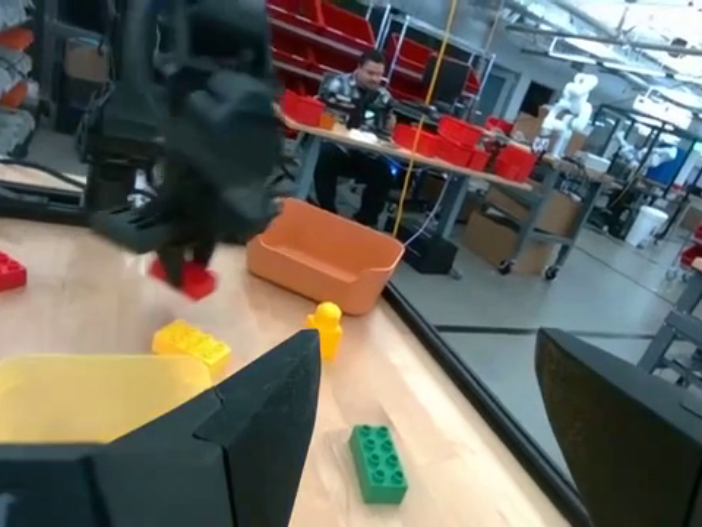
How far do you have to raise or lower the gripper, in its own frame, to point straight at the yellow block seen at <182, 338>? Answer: 0.152 m down
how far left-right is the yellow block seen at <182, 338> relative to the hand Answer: 0.188 m left
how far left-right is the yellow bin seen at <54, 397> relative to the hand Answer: 0.223 m left
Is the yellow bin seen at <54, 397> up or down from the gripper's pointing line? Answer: down
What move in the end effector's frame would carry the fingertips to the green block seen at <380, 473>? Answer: 0.011 m left, then 0.218 m down, then 0.185 m forward
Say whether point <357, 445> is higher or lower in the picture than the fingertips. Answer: lower
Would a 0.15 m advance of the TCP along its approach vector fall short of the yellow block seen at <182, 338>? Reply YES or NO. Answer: YES
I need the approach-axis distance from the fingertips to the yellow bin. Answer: approx. 0.158 m
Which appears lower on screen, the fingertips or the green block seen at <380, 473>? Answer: the green block seen at <380, 473>
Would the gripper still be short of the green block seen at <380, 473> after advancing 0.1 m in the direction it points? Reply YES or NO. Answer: YES
